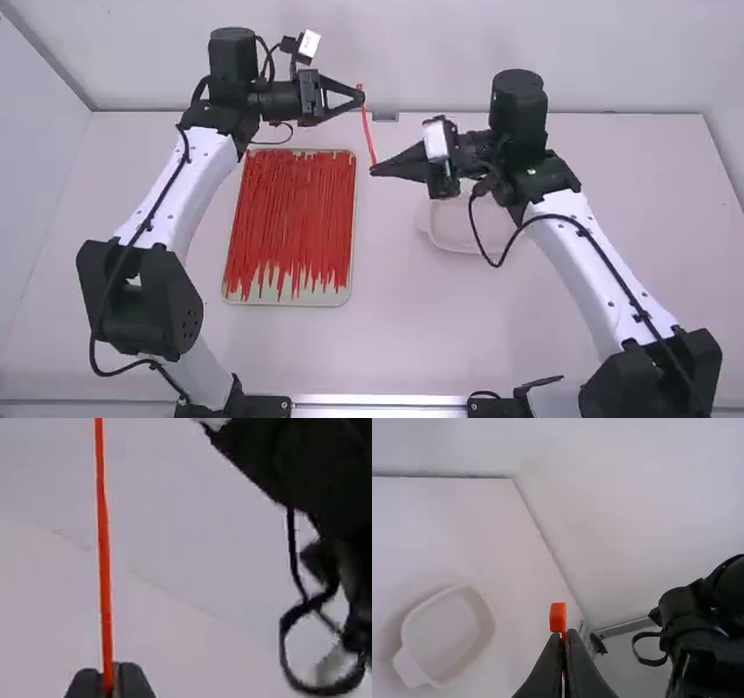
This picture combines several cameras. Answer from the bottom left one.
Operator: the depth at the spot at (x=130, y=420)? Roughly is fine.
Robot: 794 mm
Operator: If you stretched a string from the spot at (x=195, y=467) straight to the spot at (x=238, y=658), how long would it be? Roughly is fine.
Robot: 292 mm
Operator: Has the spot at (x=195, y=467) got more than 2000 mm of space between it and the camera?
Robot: No
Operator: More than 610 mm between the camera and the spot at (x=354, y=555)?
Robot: No
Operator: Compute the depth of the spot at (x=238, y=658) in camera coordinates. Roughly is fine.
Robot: 887 mm
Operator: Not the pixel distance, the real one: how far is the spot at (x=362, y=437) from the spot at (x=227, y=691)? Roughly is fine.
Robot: 618 mm
